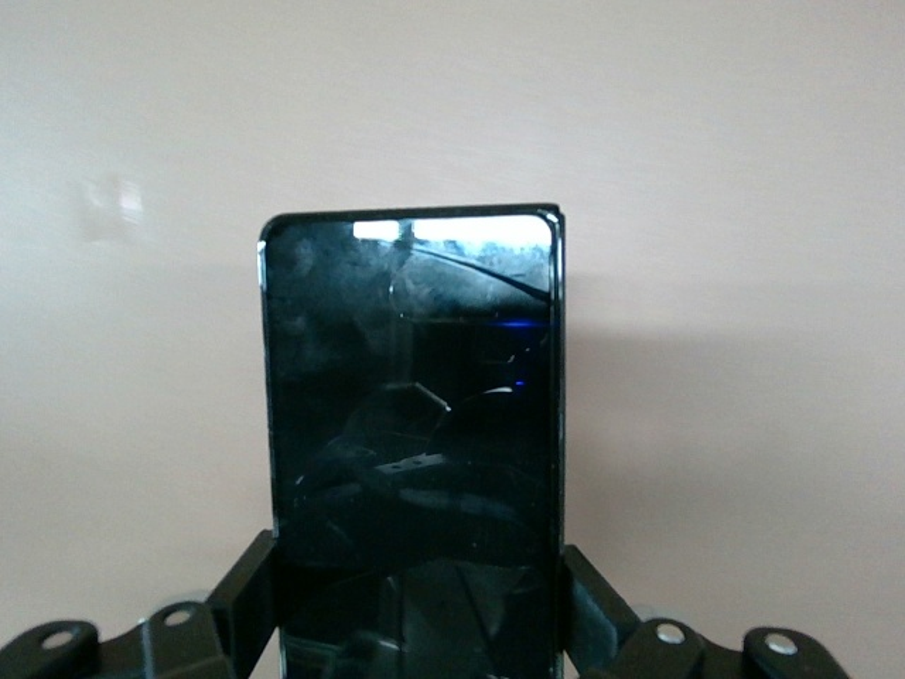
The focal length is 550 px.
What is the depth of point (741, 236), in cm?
21.1
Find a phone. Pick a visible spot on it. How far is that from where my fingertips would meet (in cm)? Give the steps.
Where the fingertips would meet: at (422, 553), depth ≈ 16.4 cm
Phone: at (413, 321), depth ≈ 12.2 cm
Forward = object depth - fingertip depth = 12.2 - 16.4 = -4.2 cm
Right of the fingertips ≈ 0.1 cm
Down from the fingertips ≈ -6.8 cm
Straight-line distance = √(forward² + right² + down²) = √((-4.2)² + 0.1² + (-6.8)²) = 8.0 cm
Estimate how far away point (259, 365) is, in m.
0.241
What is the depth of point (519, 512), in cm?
12.4
